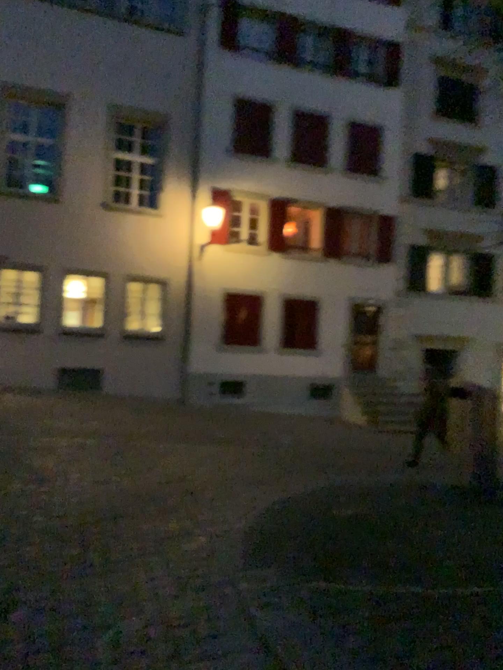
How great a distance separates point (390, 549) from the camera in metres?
3.77

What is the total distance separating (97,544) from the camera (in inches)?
144

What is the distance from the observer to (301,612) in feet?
8.75

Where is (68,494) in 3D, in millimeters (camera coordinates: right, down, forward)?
(-1488, 1363, 4594)

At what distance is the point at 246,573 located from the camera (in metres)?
3.24

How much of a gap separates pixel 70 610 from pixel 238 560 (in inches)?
43.1

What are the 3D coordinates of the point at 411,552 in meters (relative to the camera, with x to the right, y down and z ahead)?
(1.07, 1.49, 3.74)

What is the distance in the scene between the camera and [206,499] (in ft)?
15.9

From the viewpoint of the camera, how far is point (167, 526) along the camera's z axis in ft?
13.6

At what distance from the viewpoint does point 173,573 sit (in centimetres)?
328

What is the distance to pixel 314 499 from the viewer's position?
4766 mm

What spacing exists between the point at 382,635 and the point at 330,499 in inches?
93.2

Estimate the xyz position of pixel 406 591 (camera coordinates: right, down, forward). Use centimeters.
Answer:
(84, 142, 304)

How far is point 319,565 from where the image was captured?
133 inches
